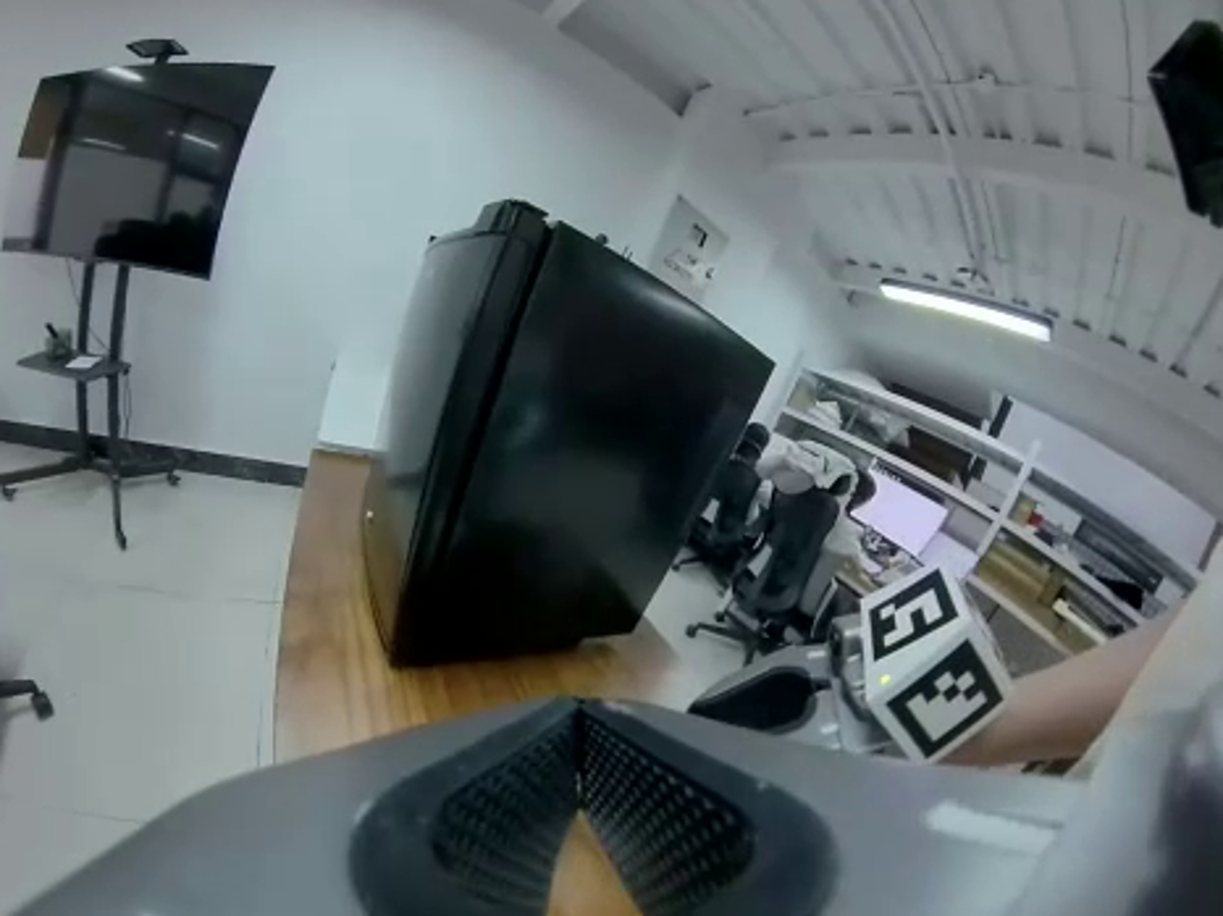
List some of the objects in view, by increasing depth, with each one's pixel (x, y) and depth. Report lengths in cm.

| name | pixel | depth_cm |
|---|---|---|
| black mini fridge | [557, 418] | 35.7 |
| black office chair | [767, 602] | 173.7 |
| computer monitor | [896, 513] | 201.9 |
| black office chair | [720, 541] | 260.5 |

